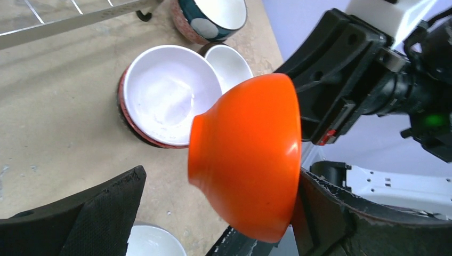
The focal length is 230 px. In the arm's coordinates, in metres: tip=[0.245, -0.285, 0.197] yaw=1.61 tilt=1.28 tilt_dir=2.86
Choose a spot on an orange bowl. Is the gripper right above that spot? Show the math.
Orange bowl: pixel (245, 159)
Going straight down, the gripper lands at: (106, 183)
Offset right in the picture ≈ -0.015 m (measured in the arm's xy plane; from this camera angle, the point appears right of the landing spot)
Offset up in the picture ≈ 0.000 m
Picture right, in the arm's axes = (cos(yaw), sin(yaw)) = (cos(1.61), sin(1.61)) = (-0.039, 0.999)
Picture up, in the arm's axes = (-sin(yaw), cos(yaw)) = (-0.999, -0.039)
Move = offset right × picture right + offset up × picture up = -0.015 × (-0.039, 0.999) + 0.000 × (-0.999, -0.039) = (0.001, -0.015) m
New position = tip + move = (0.245, -0.285) + (0.001, -0.015) = (0.246, -0.300) m
Distance to move = √(0.001² + (-0.015)²) = 0.015 m
Lined up (within 0.02 m)? 0.015 < 0.02, so yes
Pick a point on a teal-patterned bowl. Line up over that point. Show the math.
Teal-patterned bowl: pixel (210, 16)
Going straight down, the gripper lands at: (106, 183)
Offset right in the picture ≈ 0.066 m
Offset up in the picture ≈ 0.228 m
Picture right, in the arm's axes = (cos(yaw), sin(yaw)) = (cos(1.61), sin(1.61)) = (-0.039, 0.999)
Picture up, in the arm's axes = (-sin(yaw), cos(yaw)) = (-0.999, -0.039)
Move = offset right × picture right + offset up × picture up = 0.066 × (-0.039, 0.999) + 0.228 × (-0.999, -0.039) = (-0.230, 0.057) m
New position = tip + move = (0.245, -0.285) + (-0.230, 0.057) = (0.015, -0.228) m
Distance to move = √((-0.230)² + 0.057²) = 0.237 m
Lined up before the move (within 0.02 m)? 0.237 ≥ 0.02, so no
